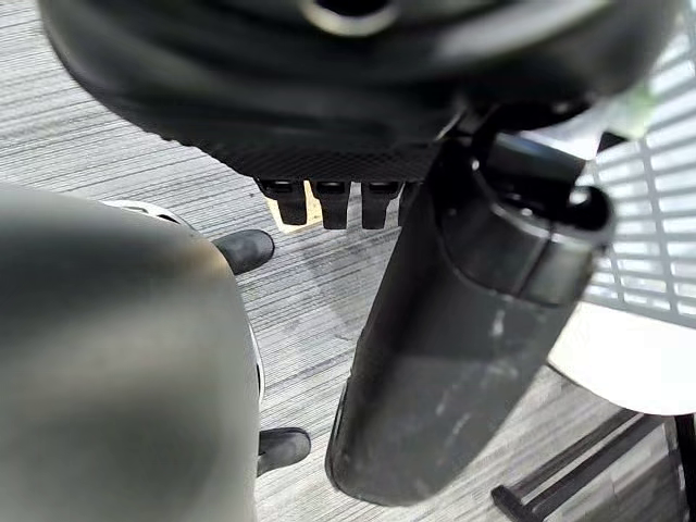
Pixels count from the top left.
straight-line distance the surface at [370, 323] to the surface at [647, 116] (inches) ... 2.3
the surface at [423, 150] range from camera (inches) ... 2.7
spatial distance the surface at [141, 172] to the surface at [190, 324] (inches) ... 21.8
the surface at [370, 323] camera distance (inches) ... 2.9
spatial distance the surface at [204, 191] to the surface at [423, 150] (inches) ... 22.9
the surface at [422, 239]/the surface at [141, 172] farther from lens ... surface at [141, 172]
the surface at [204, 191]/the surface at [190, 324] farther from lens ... surface at [204, 191]
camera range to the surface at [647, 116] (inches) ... 1.9
